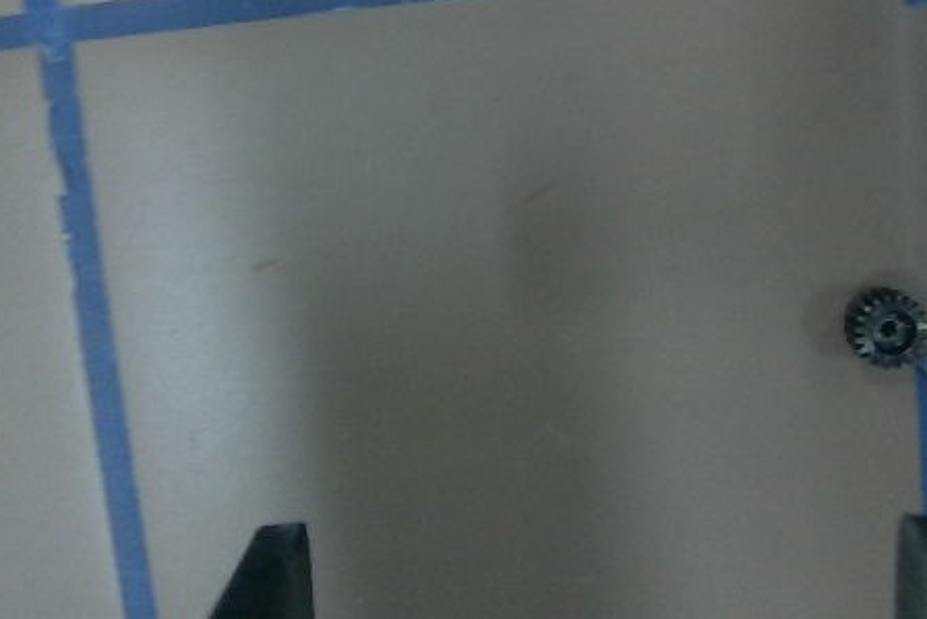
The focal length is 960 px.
the bearing gear at pixel (882, 323) up/down offset (gripper frame) ... 0.6 cm up
the bearing gear at pixel (882, 323) left-right offset ... 9.2 cm right
fingertips to the bearing gear at pixel (882, 323) along approach axis ... 12.3 cm
